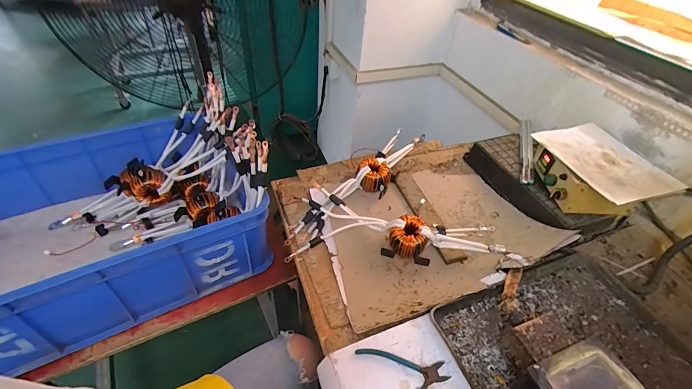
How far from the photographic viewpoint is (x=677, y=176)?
754 millimetres

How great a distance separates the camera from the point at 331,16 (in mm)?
1479

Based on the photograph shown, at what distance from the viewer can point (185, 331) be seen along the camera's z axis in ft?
4.56

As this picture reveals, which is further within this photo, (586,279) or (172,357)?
(172,357)

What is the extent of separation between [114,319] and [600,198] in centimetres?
99.9

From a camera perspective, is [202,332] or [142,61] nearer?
[202,332]

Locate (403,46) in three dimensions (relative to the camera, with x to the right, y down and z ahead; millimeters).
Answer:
(241, -619, 1419)

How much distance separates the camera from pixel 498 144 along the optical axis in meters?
0.98

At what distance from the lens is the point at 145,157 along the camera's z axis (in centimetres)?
85.3

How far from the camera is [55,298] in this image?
538mm

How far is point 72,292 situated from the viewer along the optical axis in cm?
54.9

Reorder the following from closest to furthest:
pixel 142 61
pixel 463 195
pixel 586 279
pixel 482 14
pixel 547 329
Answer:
pixel 547 329 → pixel 586 279 → pixel 463 195 → pixel 482 14 → pixel 142 61

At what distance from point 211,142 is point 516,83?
98.5 centimetres

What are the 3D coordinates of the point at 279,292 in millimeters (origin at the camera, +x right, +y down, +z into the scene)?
(-283, 414, 1432)

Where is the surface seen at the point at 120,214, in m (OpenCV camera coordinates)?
(-0.548, 0.048, 0.822)

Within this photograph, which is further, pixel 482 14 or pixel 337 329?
pixel 482 14

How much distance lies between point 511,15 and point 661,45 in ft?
1.62

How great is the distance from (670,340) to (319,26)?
1.67m

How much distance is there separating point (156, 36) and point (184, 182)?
206.8cm

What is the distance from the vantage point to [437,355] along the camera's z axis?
22.16 inches

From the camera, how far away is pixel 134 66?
2.34 metres

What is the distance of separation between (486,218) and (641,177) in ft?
1.06

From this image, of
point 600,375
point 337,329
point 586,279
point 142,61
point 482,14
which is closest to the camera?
point 600,375
